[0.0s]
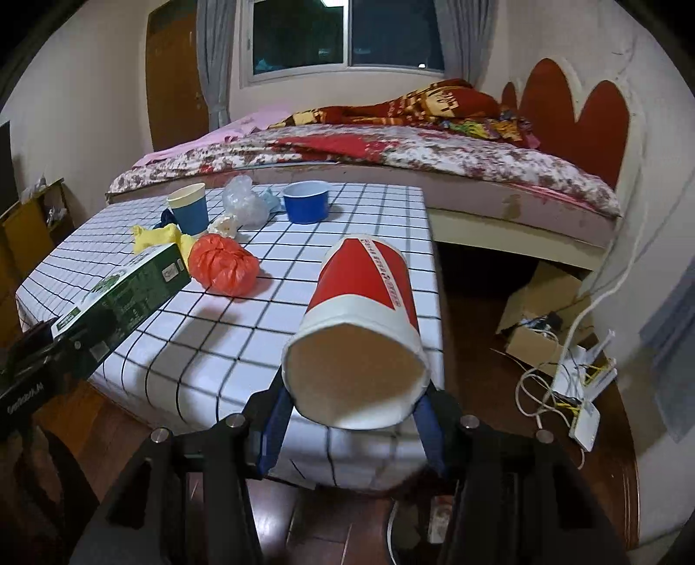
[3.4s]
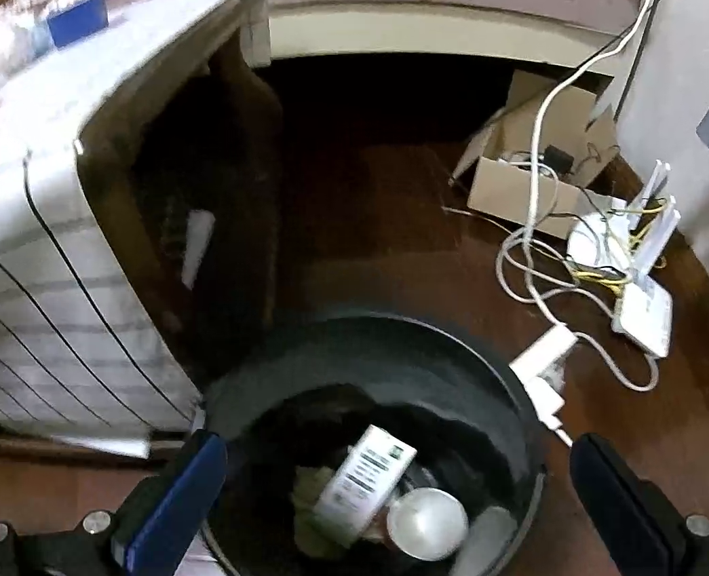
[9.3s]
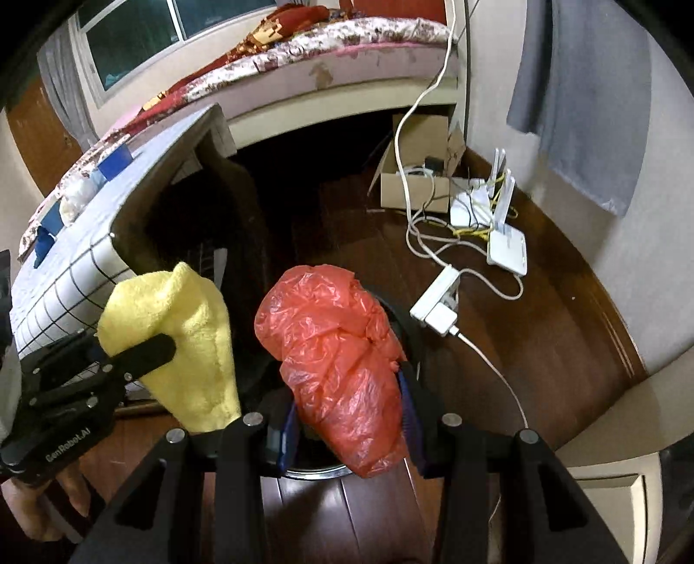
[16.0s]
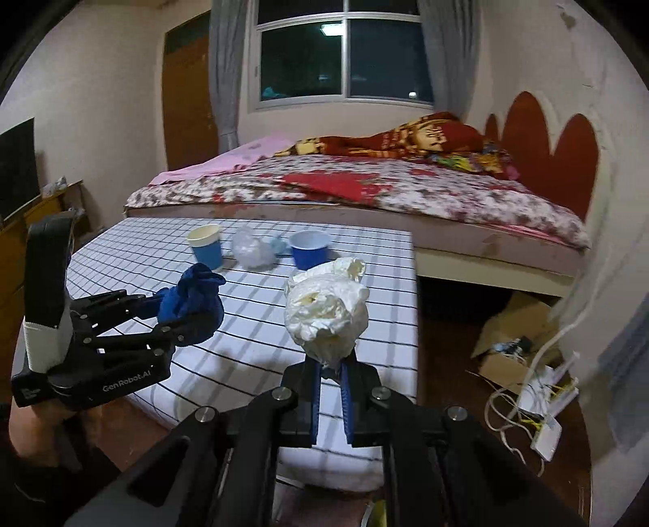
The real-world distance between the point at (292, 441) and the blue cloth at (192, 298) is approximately 136 millimetres.
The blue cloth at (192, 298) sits 165 millimetres from the camera.
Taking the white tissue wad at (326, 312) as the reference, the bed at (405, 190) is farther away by 540 millimetres.
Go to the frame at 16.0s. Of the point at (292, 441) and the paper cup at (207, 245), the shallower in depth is the point at (292, 441).
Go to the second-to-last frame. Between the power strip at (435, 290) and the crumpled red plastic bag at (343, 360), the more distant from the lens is the power strip.
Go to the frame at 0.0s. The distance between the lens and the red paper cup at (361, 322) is 78 millimetres.
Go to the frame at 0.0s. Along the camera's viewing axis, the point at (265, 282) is 292 millimetres out.
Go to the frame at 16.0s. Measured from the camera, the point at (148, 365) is 106 millimetres away.
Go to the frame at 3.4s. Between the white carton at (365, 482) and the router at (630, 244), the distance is 646 millimetres.
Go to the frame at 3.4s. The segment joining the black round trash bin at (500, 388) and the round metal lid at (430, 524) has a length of 130 millimetres.
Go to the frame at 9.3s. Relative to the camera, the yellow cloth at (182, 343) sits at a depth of 134 millimetres.
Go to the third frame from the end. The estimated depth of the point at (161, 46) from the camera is 208 millimetres.
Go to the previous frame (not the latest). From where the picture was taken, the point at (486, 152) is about 706 millimetres away.
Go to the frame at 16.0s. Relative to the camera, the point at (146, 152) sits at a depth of 2003 millimetres.
